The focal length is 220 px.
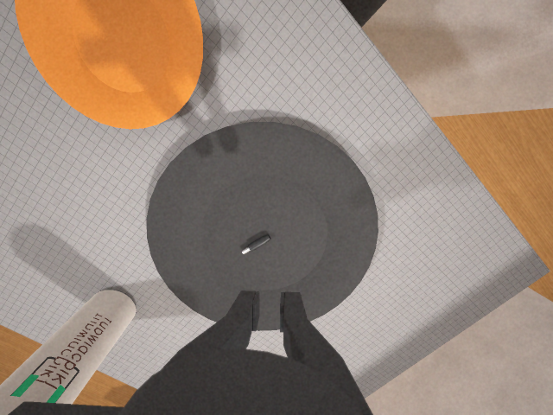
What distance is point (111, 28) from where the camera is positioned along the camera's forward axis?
18.4 centimetres

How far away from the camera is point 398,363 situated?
33.6 centimetres

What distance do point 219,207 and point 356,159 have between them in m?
0.153

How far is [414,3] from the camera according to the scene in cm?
49.8

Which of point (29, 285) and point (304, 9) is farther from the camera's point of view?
point (29, 285)

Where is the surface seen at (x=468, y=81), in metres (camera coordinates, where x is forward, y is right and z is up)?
(0.552, 0.477, 0.312)

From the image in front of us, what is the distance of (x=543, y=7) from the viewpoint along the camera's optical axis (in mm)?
343

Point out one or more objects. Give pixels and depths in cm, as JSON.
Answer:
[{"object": "plate", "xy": [252, 203], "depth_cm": 23.9}, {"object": "plug", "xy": [257, 244], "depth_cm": 24.5}, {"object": "can", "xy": [70, 354], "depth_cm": 19.6}]

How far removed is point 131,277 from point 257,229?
16.6 cm

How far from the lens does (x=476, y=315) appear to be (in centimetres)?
31.0

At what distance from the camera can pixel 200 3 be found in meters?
0.184

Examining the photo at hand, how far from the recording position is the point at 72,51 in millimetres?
186

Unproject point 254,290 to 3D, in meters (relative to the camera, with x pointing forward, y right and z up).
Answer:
(0.276, -0.027, -0.102)

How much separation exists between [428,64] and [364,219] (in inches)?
24.81

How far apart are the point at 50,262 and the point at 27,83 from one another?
0.187 metres

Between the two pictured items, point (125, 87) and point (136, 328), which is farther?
point (136, 328)

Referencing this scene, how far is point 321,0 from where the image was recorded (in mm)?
187

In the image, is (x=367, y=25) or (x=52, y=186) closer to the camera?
(x=52, y=186)
